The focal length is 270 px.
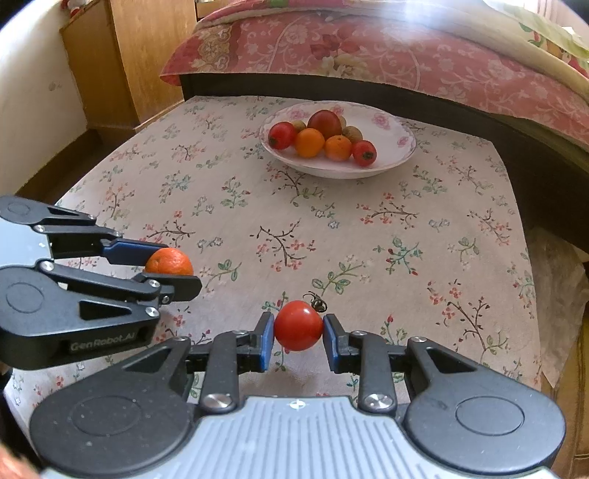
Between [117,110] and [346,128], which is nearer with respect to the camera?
[346,128]

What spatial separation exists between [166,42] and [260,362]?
1026 mm

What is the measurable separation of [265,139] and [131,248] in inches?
7.58

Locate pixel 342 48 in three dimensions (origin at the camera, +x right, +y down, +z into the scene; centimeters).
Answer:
(7.1, -32.2, 33.2)

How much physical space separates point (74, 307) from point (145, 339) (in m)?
0.040

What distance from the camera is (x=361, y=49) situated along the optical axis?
32.3cm

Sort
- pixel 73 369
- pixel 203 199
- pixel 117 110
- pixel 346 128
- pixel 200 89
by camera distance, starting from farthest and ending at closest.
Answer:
1. pixel 117 110
2. pixel 200 89
3. pixel 346 128
4. pixel 203 199
5. pixel 73 369

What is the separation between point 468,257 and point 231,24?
1.767 ft

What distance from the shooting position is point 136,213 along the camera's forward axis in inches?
10.46

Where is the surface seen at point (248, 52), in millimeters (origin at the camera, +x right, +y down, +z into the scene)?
(-88, -370, 392)

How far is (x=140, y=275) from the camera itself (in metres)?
0.138

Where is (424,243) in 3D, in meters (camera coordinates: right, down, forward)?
(0.114, -0.012, 0.226)

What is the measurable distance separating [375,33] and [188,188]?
0.355 meters

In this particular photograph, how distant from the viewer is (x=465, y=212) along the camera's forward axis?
0.246m

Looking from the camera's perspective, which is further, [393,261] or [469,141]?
[469,141]

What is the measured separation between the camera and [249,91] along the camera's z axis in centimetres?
43.9

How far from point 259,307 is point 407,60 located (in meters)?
0.394

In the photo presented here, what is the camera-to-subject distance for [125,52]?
1.749 feet

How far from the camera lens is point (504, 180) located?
27.8 centimetres

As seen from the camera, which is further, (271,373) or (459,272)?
(459,272)

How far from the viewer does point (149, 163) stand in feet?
1.070

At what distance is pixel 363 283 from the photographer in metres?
0.207

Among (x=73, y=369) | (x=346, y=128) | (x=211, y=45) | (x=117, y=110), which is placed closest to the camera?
(x=73, y=369)
